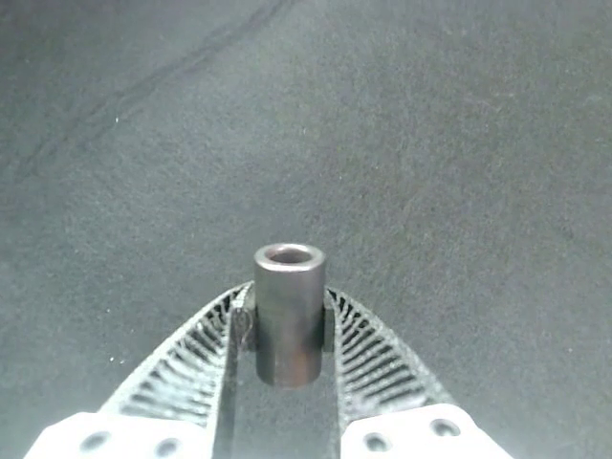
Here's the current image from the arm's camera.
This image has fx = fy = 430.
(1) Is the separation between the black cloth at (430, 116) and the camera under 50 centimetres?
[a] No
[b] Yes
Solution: [b]
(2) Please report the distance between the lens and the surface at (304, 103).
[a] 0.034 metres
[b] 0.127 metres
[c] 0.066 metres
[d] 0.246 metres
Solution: [d]
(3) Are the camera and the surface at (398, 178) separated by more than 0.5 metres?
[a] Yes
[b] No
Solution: [b]
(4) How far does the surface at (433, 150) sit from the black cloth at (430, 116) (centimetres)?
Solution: 2.4 centimetres
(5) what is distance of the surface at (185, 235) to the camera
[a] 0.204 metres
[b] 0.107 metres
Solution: [a]
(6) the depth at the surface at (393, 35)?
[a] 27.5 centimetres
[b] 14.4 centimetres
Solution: [a]
